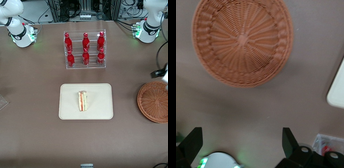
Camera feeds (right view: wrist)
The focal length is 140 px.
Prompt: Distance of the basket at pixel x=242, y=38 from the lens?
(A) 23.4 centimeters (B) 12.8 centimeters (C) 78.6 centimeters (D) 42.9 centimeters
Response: (D)

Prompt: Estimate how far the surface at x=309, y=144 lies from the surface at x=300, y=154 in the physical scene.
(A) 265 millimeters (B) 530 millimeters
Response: (B)

